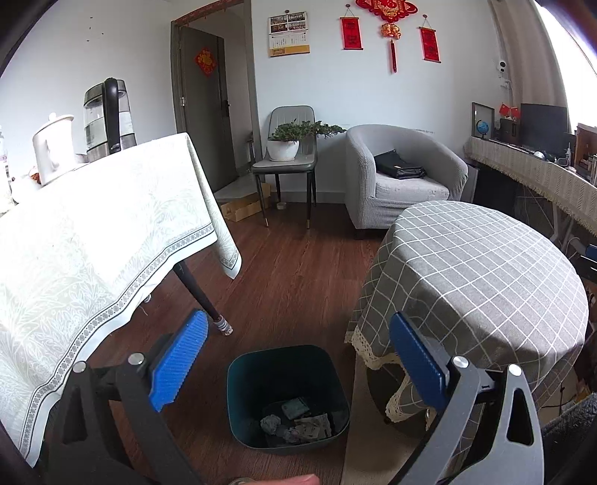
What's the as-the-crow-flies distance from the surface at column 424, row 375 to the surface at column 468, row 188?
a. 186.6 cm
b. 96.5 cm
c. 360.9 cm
a

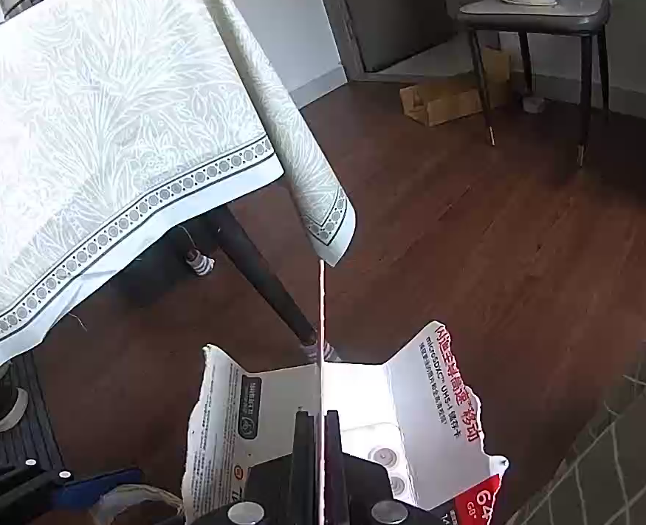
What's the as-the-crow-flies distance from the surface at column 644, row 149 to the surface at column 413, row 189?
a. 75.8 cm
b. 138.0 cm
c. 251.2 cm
a

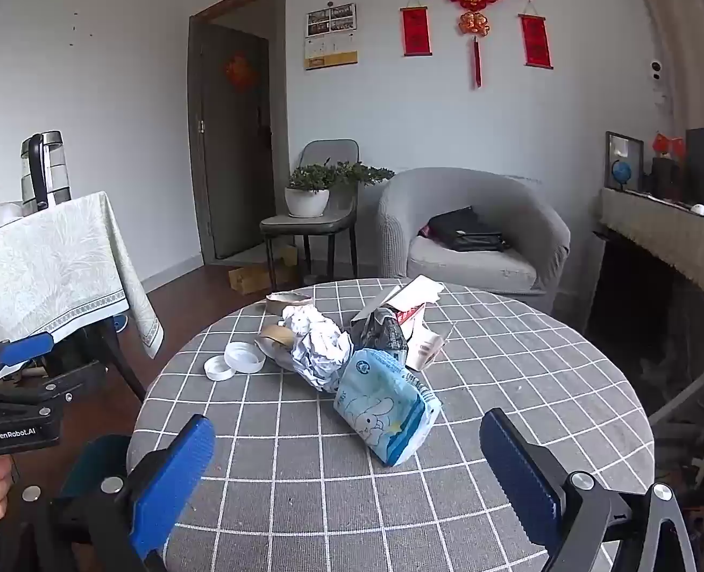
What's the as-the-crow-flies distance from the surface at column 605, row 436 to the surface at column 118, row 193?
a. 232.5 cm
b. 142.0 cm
a

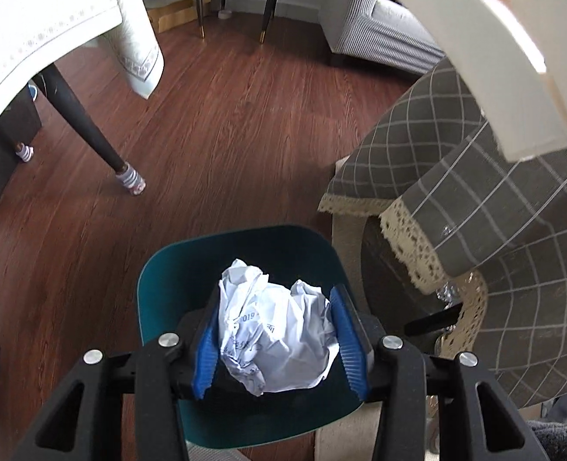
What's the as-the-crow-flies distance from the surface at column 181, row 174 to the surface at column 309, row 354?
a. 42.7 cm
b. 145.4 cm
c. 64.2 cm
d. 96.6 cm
c

